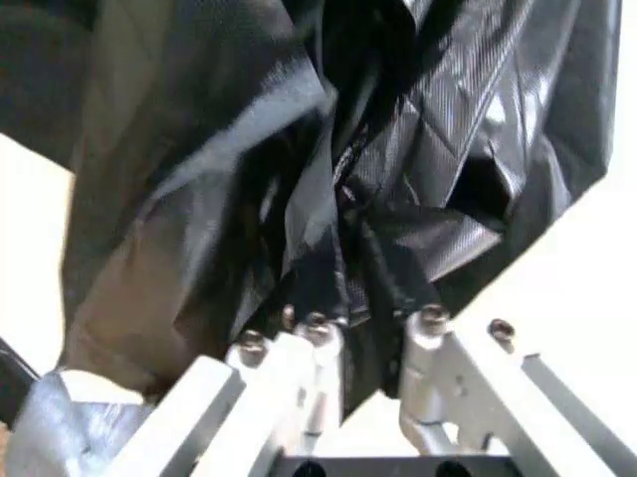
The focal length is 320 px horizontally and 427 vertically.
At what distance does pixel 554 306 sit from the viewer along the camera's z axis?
0.837 feet

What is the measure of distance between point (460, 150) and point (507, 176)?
2.9 cm

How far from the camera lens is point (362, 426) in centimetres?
28.6

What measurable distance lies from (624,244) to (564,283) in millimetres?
46

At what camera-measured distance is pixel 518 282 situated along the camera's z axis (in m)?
0.25

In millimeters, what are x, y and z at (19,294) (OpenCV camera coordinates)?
(-251, 34, 274)

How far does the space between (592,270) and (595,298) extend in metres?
0.02

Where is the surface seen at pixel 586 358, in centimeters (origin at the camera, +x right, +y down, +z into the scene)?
(22.6, 7.3, 26.4)

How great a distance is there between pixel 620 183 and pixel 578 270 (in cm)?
5.4

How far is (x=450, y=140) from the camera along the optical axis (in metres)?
0.14

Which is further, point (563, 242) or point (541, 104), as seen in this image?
point (563, 242)

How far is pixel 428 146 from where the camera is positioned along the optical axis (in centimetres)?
14.0

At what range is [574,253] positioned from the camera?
0.806ft

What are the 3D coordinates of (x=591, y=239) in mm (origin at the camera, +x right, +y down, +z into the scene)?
(212, -1, 243)

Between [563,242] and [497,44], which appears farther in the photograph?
[563,242]

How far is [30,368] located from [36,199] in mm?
123

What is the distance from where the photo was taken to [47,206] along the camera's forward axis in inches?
9.96

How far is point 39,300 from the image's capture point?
0.904 feet

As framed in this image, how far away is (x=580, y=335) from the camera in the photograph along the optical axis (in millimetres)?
260

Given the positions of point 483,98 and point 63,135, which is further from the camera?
point 63,135

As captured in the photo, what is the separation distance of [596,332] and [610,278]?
0.115 feet
